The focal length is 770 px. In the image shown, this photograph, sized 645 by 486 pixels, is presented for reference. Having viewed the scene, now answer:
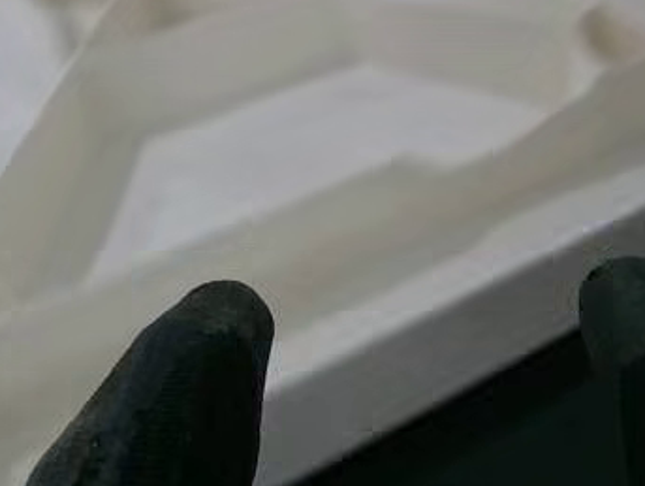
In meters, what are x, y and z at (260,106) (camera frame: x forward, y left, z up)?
(0.283, 0.022, 0.051)

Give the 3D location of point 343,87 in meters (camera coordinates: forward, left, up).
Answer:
(0.285, -0.009, 0.058)

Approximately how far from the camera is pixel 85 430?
0.230 feet

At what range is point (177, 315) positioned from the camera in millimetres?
88

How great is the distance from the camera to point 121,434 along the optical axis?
0.226 ft

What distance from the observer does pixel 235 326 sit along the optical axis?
3.47 inches

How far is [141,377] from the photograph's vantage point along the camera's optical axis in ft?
0.249

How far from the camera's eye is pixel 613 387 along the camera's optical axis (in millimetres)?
87

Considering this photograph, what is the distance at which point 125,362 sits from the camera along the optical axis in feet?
0.265

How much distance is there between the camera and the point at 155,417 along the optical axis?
2.80 inches

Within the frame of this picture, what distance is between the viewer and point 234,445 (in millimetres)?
82
